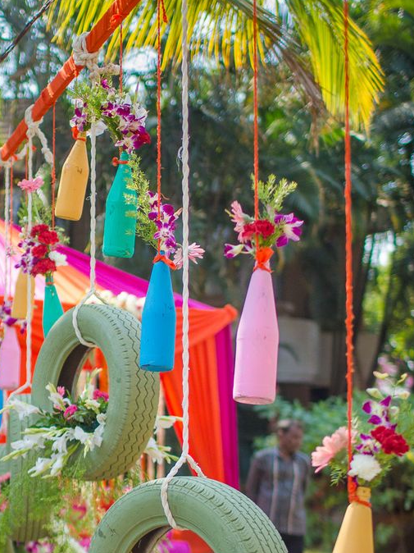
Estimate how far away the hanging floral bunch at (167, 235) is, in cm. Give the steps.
Edges: (149, 192), (191, 261)
Actual size ≈ 21.7 cm
Size in pixels = √((191 − 149)² + (261 − 192)²) = 81 px
Focal length ≈ 890 px
Depth = focal length × actual size / size in pixels = 890 × 21.7 / 81 = 238.4 cm
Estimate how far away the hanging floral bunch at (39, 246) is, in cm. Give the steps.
Edges: (41, 222), (41, 275)
Actual size ≈ 20.9 cm
Size in pixels = 275 − 222 = 53 px
Depth = focal length × actual size / size in pixels = 890 × 20.9 / 53 = 351.0 cm
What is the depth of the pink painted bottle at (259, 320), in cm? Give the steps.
Edges: (258, 254), (250, 405)
Actual size ≈ 36.4 cm
Size in pixels = √((258 − 250)² + (405 − 254)²) = 151 px
Depth = focal length × actual size / size in pixels = 890 × 36.4 / 151 = 214.5 cm
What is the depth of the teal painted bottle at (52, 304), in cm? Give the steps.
Edges: (50, 273), (45, 337)
Actual size ≈ 25.1 cm
Size in pixels = √((50 − 45)² + (337 − 273)²) = 64 px
Depth = focal length × actual size / size in pixels = 890 × 25.1 / 64 = 349.0 cm
